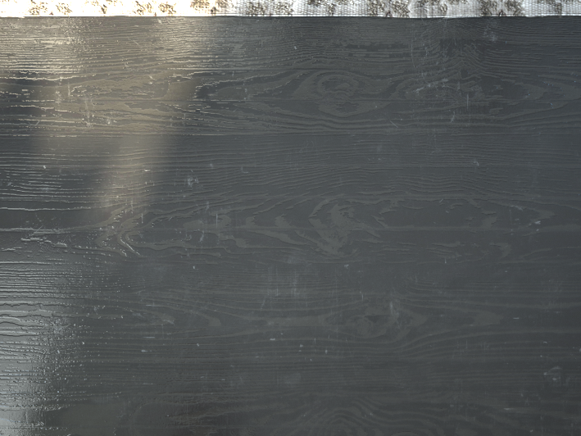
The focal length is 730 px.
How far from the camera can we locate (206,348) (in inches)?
67.6

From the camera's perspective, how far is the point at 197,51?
1.73 m

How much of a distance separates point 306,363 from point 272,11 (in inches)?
32.8

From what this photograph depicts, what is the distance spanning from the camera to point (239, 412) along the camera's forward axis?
67.4 inches

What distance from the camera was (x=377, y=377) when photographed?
5.58 feet

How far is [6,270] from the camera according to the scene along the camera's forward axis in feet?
5.70

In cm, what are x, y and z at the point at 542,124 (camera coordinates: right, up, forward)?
(59, 22, 170)

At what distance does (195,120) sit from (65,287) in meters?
0.50

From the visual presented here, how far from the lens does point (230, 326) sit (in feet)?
5.63

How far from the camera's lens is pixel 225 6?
172cm

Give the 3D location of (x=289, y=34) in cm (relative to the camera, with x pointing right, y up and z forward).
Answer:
(0, 43, 172)

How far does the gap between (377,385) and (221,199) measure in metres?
0.57

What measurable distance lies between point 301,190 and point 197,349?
1.47ft

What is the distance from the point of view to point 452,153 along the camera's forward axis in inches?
67.0

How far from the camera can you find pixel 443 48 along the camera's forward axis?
5.60 feet

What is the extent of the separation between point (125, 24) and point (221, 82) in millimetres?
263

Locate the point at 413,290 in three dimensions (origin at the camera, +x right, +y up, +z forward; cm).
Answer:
(29, -17, 170)

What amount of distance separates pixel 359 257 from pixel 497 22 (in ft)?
2.11
